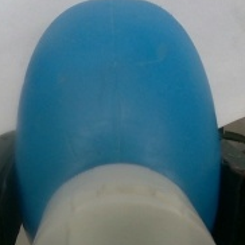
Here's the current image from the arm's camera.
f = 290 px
Query: Do you think the spot at pixel (162, 244) or the spot at pixel (143, 70) is closer to the camera?
Result: The spot at pixel (162, 244).
Query: Find the depth of the blue bottle at pixel (116, 104). (Unit: millimeters)
Result: 83 mm.
Query: How distant is the spot at pixel (62, 90) from the blue bottle at pixel (116, 104)? (Unit: millimeters)
Result: 17 mm.
Query: Give me the depth of the spot at pixel (42, 162). (Unit: millimeters)
Result: 83 mm.
Query: The spot at pixel (0, 8) — depth? (Unit: millimeters)
Result: 178 mm.
